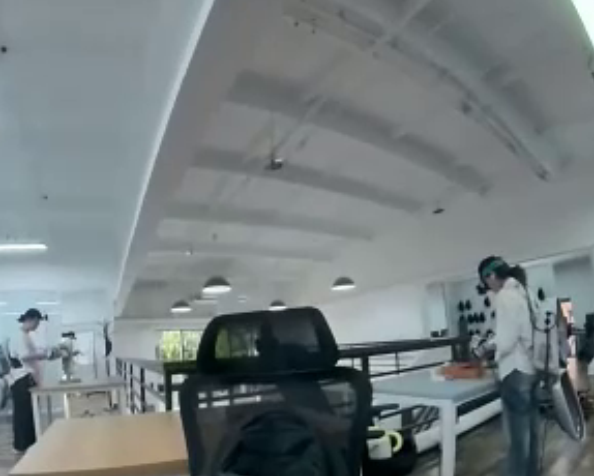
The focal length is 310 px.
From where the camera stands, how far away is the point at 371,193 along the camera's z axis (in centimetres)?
606.4

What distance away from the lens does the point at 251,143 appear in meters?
4.272

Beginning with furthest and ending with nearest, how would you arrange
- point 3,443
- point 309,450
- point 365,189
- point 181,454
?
point 365,189
point 3,443
point 181,454
point 309,450

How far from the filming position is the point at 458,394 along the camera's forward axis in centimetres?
158.3

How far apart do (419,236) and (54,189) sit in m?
6.976

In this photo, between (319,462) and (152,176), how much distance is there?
6.014 ft

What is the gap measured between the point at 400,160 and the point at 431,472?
14.372 ft

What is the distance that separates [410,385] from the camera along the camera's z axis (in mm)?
2008

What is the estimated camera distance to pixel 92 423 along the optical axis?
1.011 m

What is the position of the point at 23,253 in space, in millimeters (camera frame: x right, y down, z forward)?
(-4869, -4, 4401)

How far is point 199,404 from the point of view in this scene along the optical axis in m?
0.741

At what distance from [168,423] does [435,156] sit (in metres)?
5.184

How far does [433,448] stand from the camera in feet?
8.496

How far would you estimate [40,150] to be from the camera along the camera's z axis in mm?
3180

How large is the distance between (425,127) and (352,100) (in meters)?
1.231

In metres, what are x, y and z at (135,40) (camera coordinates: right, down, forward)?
(-1.262, -1.800, 2.418)

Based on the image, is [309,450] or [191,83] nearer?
[309,450]

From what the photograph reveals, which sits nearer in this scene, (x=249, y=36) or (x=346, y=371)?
(x=346, y=371)

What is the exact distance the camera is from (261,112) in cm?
376.1

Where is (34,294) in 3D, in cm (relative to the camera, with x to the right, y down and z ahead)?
(-466.6, 78.4, 433.4)

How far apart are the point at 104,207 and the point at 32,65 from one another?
3045 mm

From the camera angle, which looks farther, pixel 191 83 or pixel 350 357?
pixel 350 357

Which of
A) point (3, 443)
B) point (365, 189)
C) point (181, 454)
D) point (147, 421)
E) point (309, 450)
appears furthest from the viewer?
point (365, 189)
